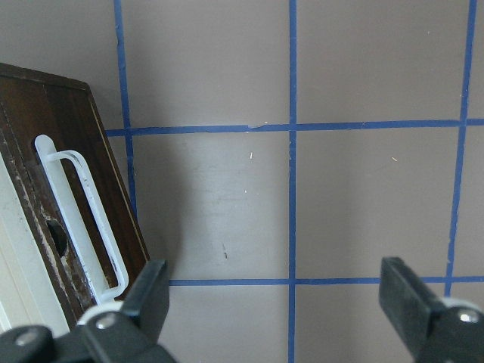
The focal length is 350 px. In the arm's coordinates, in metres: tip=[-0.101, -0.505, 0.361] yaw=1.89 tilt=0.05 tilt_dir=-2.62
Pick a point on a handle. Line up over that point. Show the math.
Handle: at (49, 155)
Going straight down, the gripper lands at: (264, 168)
Offset right in the image ≈ -0.215 m
Offset up in the image ≈ 0.035 m
Image right, in the arm's axes = (cos(yaw), sin(yaw)) = (cos(1.89), sin(1.89)) = (-0.314, 0.949)
Image up, in the arm's axes = (-sin(yaw), cos(yaw)) = (-0.949, -0.314)
Move = offset right * image right + offset up * image up = -0.215 * (-0.314, 0.949) + 0.035 * (-0.949, -0.314) = (0.034, -0.215) m
Goal = tip + move = (-0.101, -0.505) + (0.034, -0.215) = (-0.067, -0.720) m
Distance to move = sqrt(0.034^2 + (-0.215)^2) = 0.218 m
Lined up to begin with (within 0.02 m)? 0.218 >= 0.02, so no
